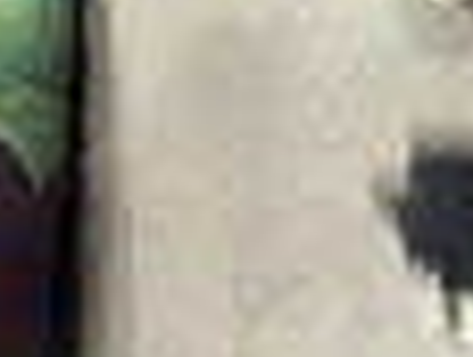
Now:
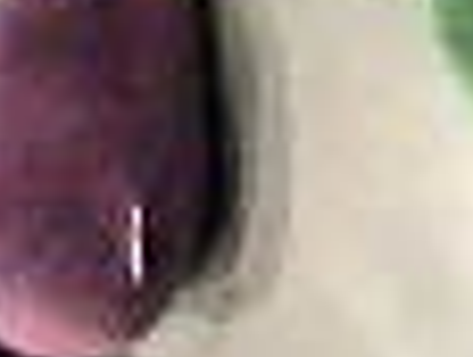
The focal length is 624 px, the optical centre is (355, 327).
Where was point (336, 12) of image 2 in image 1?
[200, 277]
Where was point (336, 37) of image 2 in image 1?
[195, 307]
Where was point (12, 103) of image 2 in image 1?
out of view
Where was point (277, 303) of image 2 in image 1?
out of view
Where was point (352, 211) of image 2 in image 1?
out of view
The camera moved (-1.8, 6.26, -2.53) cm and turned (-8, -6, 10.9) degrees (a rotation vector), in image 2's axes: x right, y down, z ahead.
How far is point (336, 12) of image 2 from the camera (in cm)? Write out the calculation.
Same point in image 1: (200, 277)
Lens distortion: too large to triangulate
Depth ≈ 16.3 cm
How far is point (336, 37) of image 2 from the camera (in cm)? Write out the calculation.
Same point in image 1: (195, 307)
Lens distortion: too large to triangulate
Depth ≈ 16.5 cm
